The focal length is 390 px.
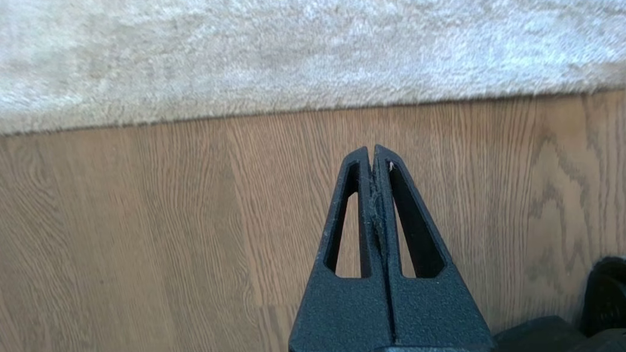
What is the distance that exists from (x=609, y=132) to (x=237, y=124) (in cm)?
46.5

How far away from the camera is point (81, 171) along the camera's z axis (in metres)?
0.552

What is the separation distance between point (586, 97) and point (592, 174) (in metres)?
0.100

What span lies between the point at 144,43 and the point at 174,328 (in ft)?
1.384

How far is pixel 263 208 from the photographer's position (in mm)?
534

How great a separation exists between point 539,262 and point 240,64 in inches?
18.68

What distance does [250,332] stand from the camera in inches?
23.52

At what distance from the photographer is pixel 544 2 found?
40.9 centimetres

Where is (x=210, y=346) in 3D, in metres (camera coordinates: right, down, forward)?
(-0.162, 0.271, 0.615)

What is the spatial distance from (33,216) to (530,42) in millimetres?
701

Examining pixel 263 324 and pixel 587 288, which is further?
pixel 263 324

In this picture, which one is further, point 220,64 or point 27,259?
point 27,259

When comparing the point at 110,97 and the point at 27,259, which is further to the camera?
the point at 27,259

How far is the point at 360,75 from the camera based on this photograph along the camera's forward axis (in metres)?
0.459

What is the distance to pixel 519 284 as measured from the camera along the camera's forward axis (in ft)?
1.713

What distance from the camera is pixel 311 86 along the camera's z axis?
1.538 feet

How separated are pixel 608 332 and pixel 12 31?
730mm

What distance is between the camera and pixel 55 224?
58.3 cm

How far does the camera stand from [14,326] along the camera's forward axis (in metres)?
0.649

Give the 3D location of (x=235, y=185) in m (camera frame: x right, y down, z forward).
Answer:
(-0.104, 0.014, 0.529)

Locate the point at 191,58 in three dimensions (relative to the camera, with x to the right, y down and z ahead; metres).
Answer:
(-0.147, -0.141, 0.476)
